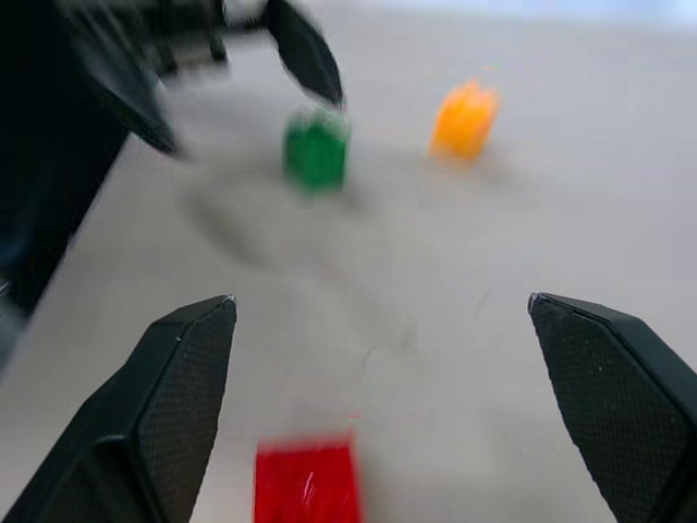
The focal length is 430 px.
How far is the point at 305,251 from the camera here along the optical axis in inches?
9.17

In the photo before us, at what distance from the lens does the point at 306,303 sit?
0.680ft

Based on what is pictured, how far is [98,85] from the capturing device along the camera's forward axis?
0.147 metres

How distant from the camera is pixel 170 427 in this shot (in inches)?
2.59

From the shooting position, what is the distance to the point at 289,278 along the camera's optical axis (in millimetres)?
218

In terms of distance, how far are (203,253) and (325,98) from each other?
10.1cm

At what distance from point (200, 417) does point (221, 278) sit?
14.2 cm

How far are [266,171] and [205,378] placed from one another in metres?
0.216

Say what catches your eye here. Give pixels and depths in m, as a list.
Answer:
- red cube (306, 485): 0.121 m
- green cube (315, 153): 0.253 m
- orange-yellow cube (465, 119): 0.291 m

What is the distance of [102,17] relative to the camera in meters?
0.163

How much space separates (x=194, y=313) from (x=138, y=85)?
0.355 ft

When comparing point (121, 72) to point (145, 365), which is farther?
point (121, 72)

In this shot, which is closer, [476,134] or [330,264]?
[330,264]

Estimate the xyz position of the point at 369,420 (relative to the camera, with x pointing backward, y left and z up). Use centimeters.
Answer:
(-16.4, -1.0, -6.1)

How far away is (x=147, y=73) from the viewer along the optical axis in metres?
0.158

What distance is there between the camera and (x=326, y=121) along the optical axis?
260 mm

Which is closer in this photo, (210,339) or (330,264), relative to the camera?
(210,339)

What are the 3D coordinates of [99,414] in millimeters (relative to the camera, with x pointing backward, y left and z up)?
(-59, 34, -21)
